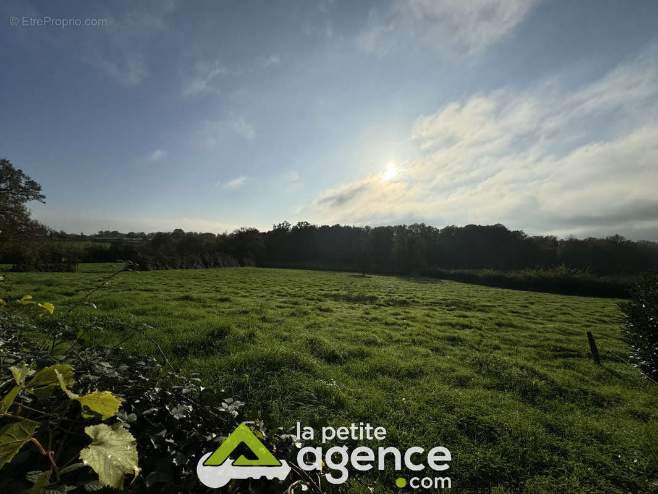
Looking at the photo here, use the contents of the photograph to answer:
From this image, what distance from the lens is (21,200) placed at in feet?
74.4

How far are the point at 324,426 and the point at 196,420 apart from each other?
0.81m

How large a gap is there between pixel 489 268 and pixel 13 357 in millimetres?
77437

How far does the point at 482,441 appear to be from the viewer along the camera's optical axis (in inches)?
140

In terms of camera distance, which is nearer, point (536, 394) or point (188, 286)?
point (536, 394)

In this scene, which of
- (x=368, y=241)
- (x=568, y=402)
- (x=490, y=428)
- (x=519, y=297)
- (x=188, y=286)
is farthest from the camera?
(x=368, y=241)

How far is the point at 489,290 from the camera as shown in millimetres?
27629

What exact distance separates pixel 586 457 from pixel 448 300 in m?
14.7

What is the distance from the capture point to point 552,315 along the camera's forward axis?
578 inches

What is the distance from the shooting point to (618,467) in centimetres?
325

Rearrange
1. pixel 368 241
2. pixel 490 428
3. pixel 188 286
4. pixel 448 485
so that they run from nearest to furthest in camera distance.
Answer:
pixel 448 485
pixel 490 428
pixel 188 286
pixel 368 241

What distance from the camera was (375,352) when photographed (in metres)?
6.43

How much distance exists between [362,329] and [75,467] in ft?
27.5

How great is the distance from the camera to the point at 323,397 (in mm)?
4203

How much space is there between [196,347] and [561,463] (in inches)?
256

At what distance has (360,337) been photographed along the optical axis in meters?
7.63

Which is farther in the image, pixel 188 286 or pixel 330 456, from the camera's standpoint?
pixel 188 286

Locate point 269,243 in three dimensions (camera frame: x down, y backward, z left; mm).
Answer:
(-684, -75337, 17955)

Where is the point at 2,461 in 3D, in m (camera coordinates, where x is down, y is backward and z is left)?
(0.60, -0.69, 0.91)

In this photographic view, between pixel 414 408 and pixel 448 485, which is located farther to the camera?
pixel 414 408

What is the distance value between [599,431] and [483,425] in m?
1.86

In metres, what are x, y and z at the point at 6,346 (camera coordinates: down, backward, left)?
(0.90, -2.24, 2.91)

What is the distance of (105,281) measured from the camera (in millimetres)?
2417
